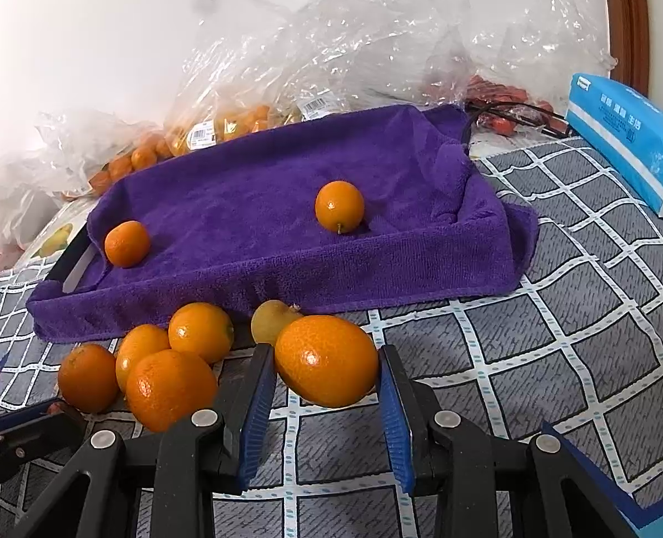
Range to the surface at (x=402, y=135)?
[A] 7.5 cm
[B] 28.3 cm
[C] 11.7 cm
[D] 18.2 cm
[B] 28.3 cm
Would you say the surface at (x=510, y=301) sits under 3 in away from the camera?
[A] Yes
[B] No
[B] No
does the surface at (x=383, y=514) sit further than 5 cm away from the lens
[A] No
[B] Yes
[B] Yes
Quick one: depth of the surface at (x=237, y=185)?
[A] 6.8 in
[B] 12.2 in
[B] 12.2 in
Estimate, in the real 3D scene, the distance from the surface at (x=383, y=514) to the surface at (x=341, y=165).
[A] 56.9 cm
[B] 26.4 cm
[B] 26.4 cm
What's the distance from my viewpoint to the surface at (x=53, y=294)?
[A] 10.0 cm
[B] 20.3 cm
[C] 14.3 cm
[B] 20.3 cm
